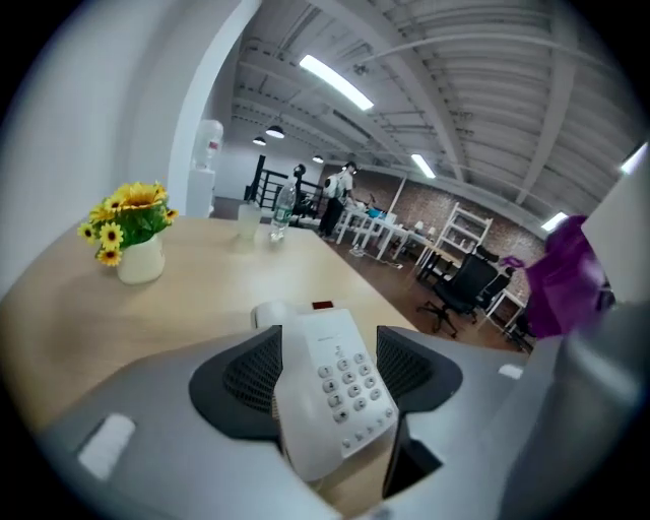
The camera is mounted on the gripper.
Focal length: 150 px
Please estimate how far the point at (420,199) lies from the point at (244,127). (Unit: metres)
~6.34 m

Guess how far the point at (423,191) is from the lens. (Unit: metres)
~4.23 m

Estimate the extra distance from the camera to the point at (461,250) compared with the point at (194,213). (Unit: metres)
~2.26 m

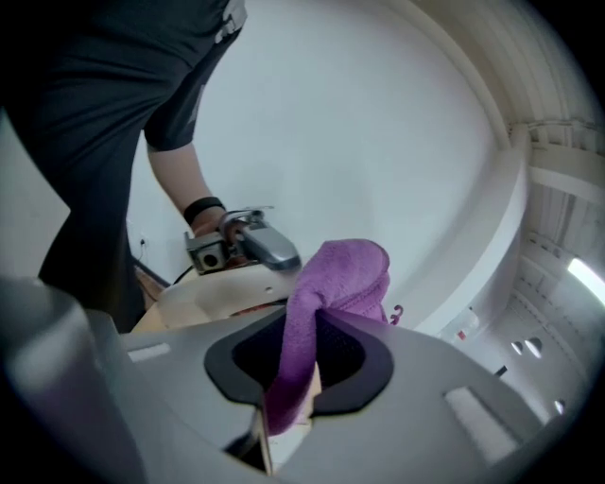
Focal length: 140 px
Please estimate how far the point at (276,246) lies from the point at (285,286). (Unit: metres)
~0.04 m

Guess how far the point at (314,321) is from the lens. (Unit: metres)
~0.09 m

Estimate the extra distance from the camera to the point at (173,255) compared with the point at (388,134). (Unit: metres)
~0.18 m

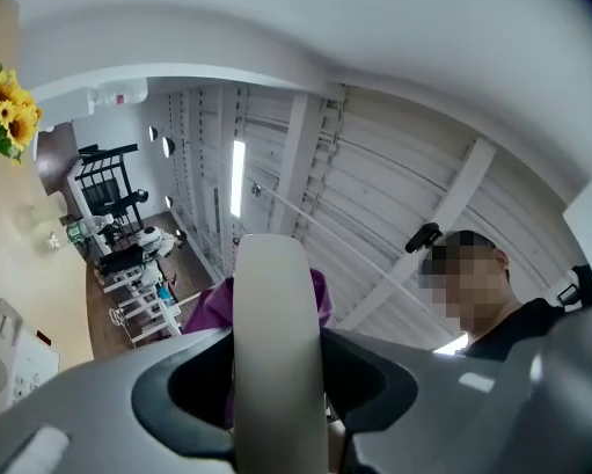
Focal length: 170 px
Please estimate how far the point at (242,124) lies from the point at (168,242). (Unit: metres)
~2.50 m

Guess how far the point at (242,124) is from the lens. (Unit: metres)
~2.82 m

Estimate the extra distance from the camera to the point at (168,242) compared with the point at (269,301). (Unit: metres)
~2.41 m

